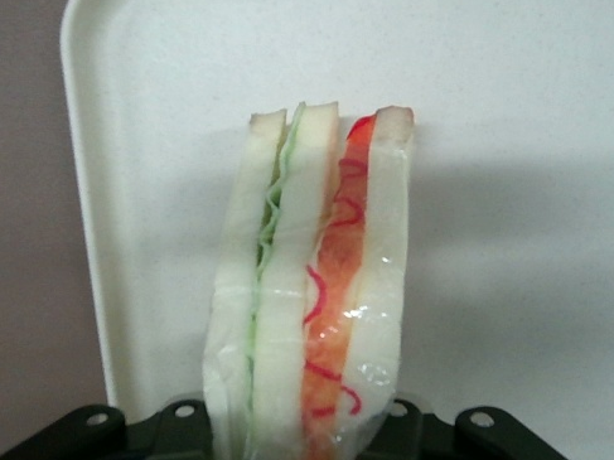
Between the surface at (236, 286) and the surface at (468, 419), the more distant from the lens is the surface at (236, 286).
